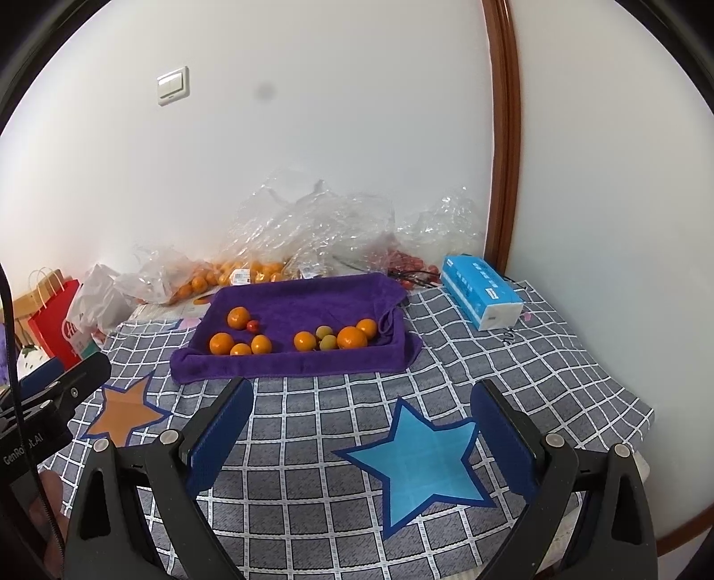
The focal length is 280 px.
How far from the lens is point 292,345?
41.5 centimetres

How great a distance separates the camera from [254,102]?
45.0 centimetres

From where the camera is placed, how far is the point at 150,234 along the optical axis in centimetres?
56.0

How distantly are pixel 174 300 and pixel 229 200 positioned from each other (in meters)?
0.269

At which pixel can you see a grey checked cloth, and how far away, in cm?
(313, 446), 27.2 cm

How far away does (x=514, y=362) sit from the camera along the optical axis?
355 millimetres

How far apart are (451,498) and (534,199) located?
63.0cm

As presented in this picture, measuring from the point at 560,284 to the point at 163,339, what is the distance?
0.824 m

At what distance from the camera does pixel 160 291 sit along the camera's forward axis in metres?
0.489

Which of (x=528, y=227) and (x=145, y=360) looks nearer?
(x=145, y=360)

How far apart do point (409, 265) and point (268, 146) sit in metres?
0.412

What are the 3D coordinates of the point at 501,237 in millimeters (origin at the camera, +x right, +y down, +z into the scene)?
(379, -180, 667)

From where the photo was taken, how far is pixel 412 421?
0.299 metres

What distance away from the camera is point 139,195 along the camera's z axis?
1.629 ft

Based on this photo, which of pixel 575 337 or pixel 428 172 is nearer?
pixel 575 337

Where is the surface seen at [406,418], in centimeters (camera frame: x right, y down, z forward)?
(5.3, 13.5, 30.4)

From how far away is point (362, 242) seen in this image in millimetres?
511

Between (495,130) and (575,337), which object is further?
(495,130)
